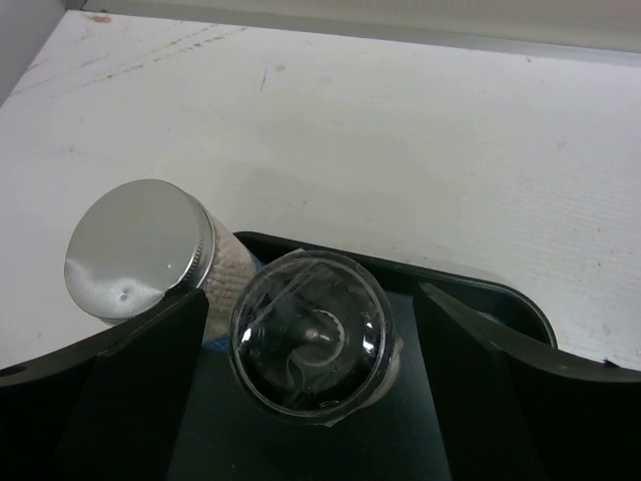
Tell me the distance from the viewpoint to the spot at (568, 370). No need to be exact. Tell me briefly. Maybe 7 cm.
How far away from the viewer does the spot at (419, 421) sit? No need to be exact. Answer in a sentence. It's 24 cm away.
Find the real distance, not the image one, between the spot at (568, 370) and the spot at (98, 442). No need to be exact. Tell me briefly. Around 9 cm.
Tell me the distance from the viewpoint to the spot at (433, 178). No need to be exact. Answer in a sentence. Its depth is about 30 cm.
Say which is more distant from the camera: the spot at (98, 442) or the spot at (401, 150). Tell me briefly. The spot at (401, 150), by depth.
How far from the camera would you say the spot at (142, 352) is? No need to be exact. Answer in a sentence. The spot at (142, 352) sits about 10 cm away.
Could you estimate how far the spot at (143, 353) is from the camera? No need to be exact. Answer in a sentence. It's 10 cm away.
